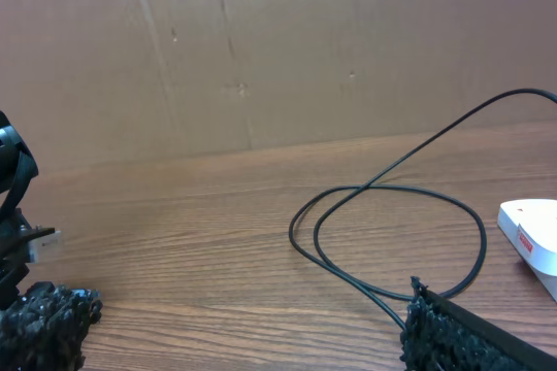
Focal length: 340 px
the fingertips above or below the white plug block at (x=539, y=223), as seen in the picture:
below
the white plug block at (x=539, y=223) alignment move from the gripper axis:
245mm to the right, then 76mm down
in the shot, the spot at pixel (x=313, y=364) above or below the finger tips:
below
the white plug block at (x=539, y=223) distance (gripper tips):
308mm
